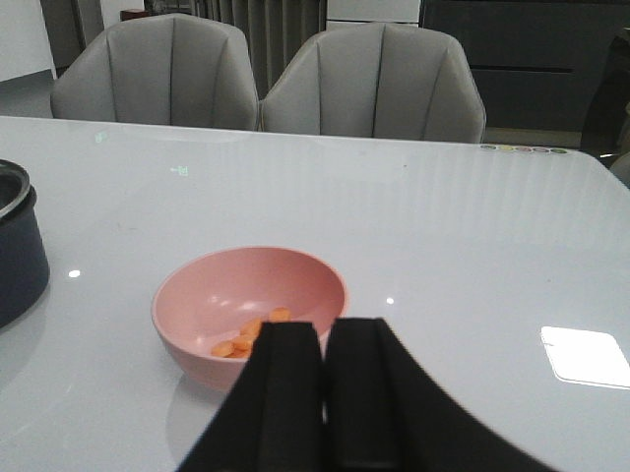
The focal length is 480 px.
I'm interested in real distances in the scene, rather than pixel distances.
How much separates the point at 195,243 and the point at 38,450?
0.259 m

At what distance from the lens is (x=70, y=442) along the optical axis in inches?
11.92

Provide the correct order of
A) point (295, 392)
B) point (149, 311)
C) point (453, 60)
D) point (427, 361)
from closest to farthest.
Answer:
point (295, 392) → point (427, 361) → point (149, 311) → point (453, 60)

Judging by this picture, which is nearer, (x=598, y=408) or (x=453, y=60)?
(x=598, y=408)

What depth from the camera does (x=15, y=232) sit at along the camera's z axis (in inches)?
14.86

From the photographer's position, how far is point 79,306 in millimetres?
425

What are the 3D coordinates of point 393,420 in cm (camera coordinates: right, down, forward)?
(1.4, 3.4, 8.5)

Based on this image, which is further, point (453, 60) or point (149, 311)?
point (453, 60)

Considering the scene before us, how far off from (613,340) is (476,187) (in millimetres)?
313

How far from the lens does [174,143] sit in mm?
828

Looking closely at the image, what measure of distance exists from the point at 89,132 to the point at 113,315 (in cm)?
56.7

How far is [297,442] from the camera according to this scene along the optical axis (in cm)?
7.6

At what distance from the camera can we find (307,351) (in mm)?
100

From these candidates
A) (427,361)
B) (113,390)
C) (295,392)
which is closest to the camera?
(295,392)

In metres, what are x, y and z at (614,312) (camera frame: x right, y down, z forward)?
(0.265, 0.077, 0.428)

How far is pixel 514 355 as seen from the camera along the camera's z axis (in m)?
0.377

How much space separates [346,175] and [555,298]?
0.340 metres

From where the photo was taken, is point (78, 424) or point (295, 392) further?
point (78, 424)

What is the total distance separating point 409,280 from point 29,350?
327 mm

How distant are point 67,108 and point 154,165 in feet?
1.689

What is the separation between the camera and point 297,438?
3.03 inches

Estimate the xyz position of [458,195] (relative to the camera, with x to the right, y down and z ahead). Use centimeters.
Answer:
(19.5, -4.0, 64.7)

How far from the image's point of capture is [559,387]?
1.145 feet
